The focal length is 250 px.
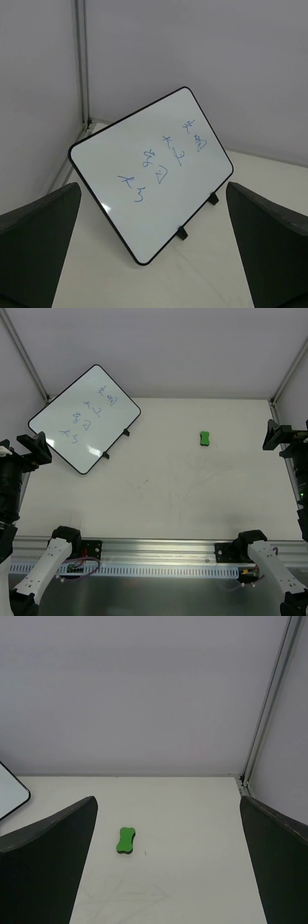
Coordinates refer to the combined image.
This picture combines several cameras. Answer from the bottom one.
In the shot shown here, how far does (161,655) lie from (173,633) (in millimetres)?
59

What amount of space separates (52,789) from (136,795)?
273mm

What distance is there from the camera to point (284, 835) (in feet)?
0.298

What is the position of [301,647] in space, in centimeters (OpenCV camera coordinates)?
(34.4, -28.6, 56.3)

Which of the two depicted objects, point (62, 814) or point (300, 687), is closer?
point (62, 814)

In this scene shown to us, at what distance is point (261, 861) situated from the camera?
0.374 feet

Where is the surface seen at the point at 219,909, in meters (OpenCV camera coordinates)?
(0.147, 0.312, 0.543)

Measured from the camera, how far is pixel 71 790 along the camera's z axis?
2.685 feet

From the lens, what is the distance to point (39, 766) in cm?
87.7

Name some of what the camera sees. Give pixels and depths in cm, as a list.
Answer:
- eraser [126, 841]: 65.8 cm

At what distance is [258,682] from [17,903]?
735 mm

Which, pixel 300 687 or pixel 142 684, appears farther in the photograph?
pixel 142 684

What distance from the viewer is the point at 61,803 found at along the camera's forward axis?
30.61 inches

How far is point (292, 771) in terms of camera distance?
0.594 metres

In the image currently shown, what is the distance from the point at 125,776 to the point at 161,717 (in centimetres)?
25.3

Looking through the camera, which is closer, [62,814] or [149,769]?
[62,814]

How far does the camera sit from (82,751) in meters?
0.831

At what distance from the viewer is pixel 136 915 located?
21.04 inches
